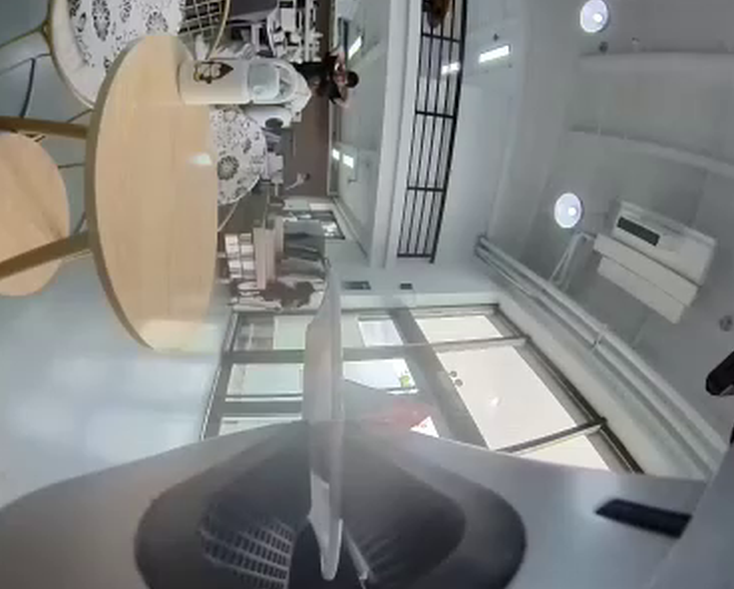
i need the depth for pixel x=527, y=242 17.1 feet
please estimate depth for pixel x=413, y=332 13.7 feet
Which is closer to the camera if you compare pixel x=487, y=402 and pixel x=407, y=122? pixel x=487, y=402
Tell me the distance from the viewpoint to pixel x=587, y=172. 13.1 feet
